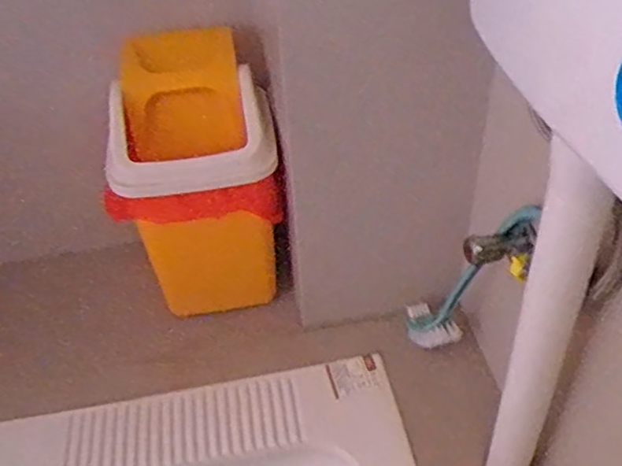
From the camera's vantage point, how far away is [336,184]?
923 millimetres

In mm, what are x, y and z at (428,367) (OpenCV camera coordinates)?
(170, 194, 917)

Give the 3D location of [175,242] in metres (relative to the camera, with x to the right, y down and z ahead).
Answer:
(-0.194, 0.013, 0.912)

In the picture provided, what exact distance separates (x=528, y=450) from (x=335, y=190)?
0.427 meters

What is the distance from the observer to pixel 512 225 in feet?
2.276

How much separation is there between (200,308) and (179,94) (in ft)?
1.155

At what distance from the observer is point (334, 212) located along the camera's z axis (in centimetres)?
94.3

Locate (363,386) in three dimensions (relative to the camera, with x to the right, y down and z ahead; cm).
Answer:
(7.6, 22.1, 91.6)

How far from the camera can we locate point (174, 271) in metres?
0.958

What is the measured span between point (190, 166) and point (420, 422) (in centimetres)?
47.4

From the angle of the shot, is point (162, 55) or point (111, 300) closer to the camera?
point (162, 55)

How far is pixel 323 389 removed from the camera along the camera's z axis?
0.920 m

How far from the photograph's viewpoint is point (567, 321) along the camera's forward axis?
58.3cm

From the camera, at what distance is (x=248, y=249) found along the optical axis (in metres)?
0.965

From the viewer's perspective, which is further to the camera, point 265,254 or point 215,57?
point 265,254

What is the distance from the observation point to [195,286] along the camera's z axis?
0.991m

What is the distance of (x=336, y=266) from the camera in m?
0.981

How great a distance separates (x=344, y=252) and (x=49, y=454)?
509 mm

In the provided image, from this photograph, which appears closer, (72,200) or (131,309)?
(72,200)

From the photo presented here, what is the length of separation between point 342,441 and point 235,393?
0.170 meters

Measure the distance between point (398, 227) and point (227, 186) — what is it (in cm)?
27.5
